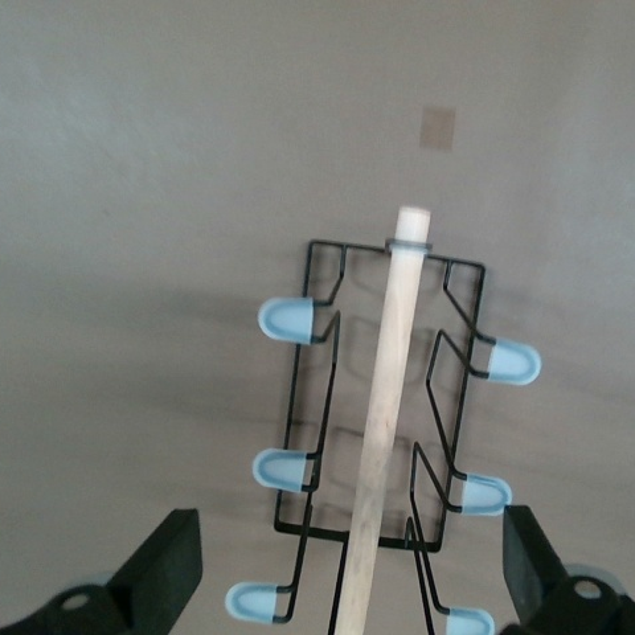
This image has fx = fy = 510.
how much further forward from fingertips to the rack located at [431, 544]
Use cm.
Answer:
~23.4 centimeters
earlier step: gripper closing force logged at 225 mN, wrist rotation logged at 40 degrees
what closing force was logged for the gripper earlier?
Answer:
225 mN
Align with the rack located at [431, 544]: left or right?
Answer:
right
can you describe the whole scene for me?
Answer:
a black wire rack with light blue rounded tips sits against a plain greyish-beige surface, with a pale wooden rod running up through its middle. two dark gripper fingers poke in from the bottom corners, and there's a small tan square on the surface above the rack. soft shadows fall across the surface around it.
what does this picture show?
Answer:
a black wire rack with light blue tips and a pale wooden rod running up its middle, seen between two dark gripper fingers.
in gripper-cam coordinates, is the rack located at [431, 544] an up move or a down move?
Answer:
down
